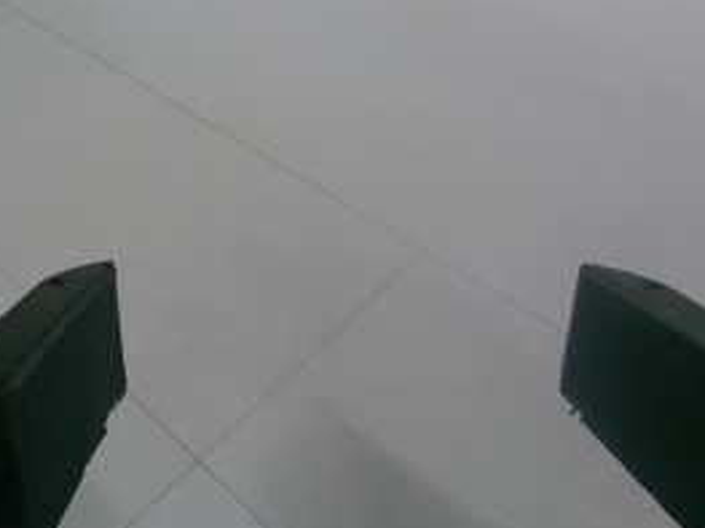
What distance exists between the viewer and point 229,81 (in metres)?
0.235

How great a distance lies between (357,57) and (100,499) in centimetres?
20.5

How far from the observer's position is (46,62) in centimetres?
23.4

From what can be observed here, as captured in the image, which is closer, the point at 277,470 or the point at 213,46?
the point at 277,470

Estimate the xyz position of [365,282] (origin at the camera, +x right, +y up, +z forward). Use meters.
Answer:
(0.003, -0.006, 0.171)

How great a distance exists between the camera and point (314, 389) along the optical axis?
145mm

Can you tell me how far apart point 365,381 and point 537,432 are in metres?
0.042

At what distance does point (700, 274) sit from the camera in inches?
7.45

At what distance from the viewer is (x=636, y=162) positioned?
0.226m

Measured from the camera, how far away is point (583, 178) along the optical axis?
216mm

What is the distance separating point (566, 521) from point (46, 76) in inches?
9.35

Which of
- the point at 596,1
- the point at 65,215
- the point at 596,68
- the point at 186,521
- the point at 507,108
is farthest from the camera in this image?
the point at 596,1

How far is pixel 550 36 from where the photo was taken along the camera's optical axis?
28.9 cm

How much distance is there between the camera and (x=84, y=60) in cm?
23.7

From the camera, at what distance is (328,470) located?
0.131 meters

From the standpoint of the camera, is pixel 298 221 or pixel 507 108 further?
pixel 507 108

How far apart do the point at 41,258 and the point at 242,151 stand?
0.078 meters

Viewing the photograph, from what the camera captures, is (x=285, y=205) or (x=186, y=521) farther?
(x=285, y=205)

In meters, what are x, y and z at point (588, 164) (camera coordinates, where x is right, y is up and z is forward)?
(0.085, 0.036, 0.222)

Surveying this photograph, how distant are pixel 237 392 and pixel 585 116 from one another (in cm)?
18.2

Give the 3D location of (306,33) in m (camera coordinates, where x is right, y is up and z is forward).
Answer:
(-0.022, 0.106, 0.268)

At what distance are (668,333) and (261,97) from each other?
187mm

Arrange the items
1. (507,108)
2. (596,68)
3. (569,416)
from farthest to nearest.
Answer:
(596,68)
(507,108)
(569,416)
